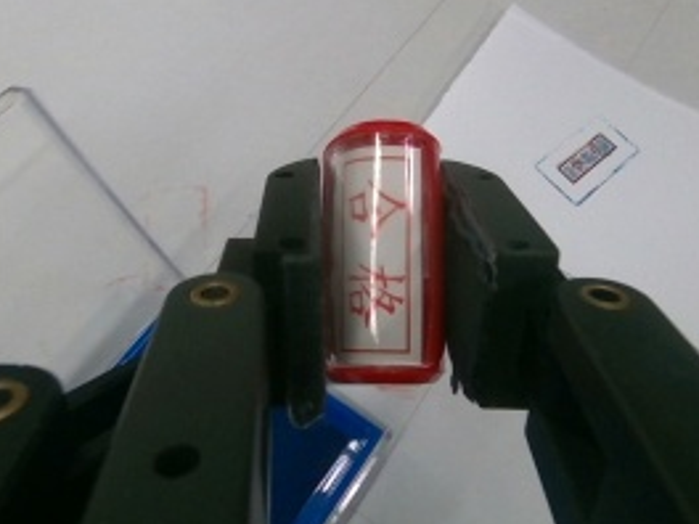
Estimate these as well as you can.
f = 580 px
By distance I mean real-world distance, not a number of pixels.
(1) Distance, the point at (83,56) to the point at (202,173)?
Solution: around 8.5 cm
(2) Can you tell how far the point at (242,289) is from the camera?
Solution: around 8.1 cm
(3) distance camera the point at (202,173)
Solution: around 23.4 cm
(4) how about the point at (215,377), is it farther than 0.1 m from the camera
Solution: no
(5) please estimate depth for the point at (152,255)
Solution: around 21.7 cm
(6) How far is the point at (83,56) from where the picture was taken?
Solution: around 25.5 cm
